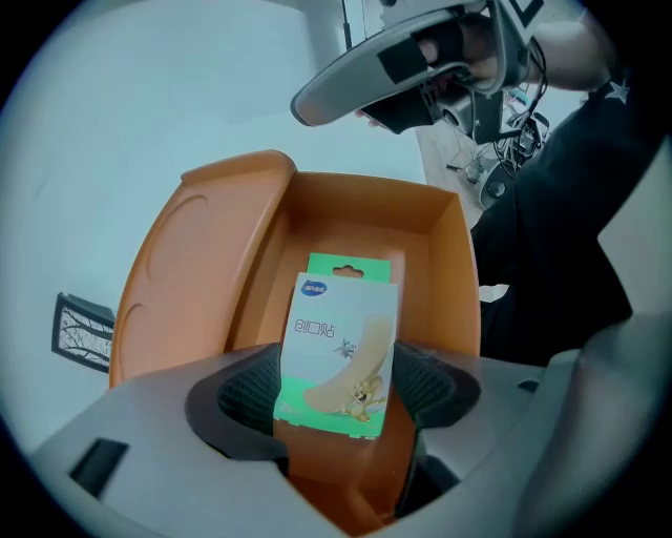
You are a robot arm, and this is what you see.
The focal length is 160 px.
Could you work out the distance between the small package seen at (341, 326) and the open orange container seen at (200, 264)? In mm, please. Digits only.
104
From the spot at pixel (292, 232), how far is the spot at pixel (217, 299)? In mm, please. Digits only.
99
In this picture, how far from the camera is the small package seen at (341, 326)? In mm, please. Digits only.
95
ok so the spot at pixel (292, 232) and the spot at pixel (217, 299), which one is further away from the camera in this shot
spot at pixel (292, 232)
